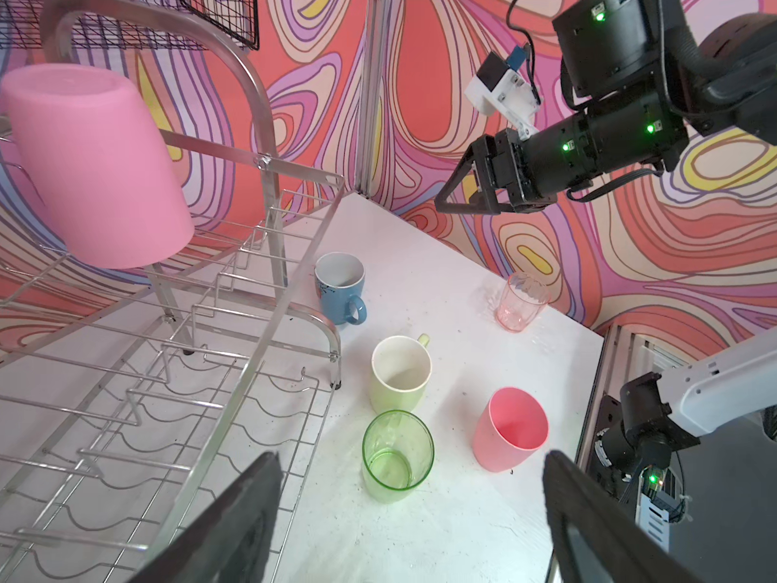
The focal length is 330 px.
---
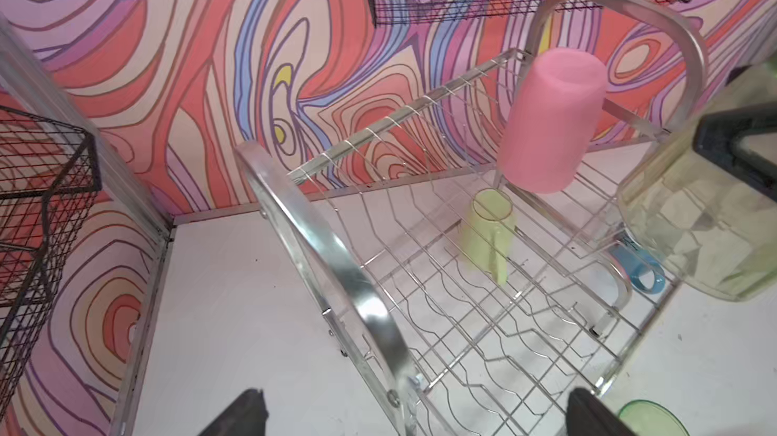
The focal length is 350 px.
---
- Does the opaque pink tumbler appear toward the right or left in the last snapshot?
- Right
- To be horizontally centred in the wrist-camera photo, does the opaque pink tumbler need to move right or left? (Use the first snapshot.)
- Right
